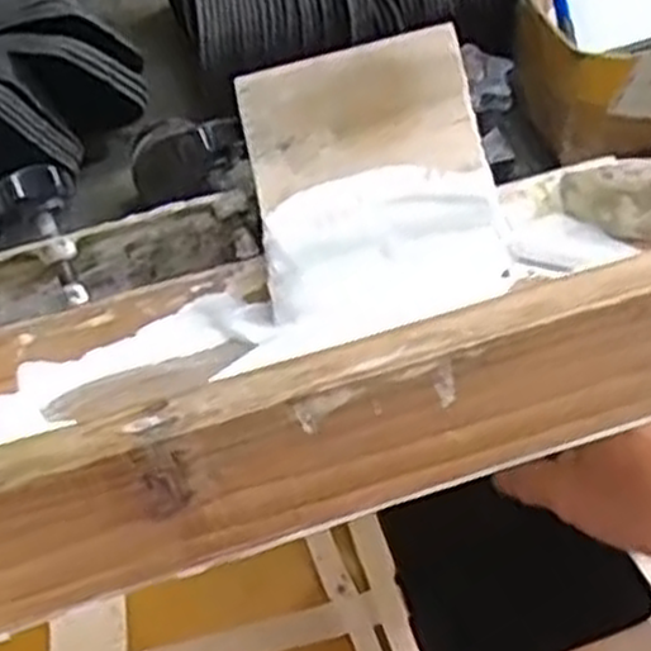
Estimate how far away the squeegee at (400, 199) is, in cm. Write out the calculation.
Endpoints: (249, 352), (535, 270)
True size: about 12.6 cm
Size in the image = sqrt((535 - 249)^2 + (352 - 270)^2) = 298 px
Focal length: about 970 px
Depth = focal length * true size / size in the image = 970 * 12.6 / 298 = 41.0 cm
